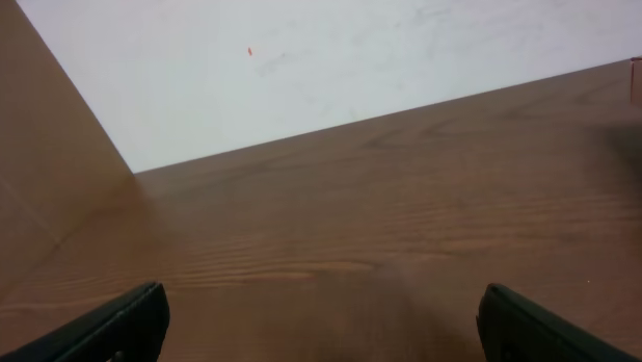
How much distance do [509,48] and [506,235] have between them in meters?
0.365

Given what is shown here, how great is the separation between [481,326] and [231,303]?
0.949 ft

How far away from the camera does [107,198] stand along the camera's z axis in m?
0.664

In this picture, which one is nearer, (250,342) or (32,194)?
(250,342)

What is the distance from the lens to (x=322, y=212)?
1.378 feet

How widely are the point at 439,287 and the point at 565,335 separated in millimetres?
232

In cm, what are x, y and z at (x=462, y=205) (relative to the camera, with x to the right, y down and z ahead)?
(15.1, 2.6, 35.8)

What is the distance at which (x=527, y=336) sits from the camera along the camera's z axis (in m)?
0.074

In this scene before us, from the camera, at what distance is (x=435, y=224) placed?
0.346m

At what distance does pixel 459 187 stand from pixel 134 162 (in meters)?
0.653

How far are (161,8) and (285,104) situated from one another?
252 millimetres

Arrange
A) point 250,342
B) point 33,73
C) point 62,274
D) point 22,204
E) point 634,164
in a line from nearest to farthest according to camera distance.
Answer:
1. point 250,342
2. point 634,164
3. point 62,274
4. point 22,204
5. point 33,73

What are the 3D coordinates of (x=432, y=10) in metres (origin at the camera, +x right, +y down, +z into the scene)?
(0.170, -0.259, 0.513)

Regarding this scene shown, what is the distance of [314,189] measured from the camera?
470 mm

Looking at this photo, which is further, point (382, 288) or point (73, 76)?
point (73, 76)

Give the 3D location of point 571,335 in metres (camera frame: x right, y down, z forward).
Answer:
(0.049, 0.030, 0.065)

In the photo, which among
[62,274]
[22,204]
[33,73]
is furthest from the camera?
[33,73]

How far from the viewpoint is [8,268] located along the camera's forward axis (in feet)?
1.592

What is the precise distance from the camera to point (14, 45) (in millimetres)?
541

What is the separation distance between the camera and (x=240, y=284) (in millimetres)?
356

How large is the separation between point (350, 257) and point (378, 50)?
36.3cm

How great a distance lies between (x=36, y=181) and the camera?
54.2cm

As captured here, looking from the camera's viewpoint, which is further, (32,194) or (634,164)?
(32,194)
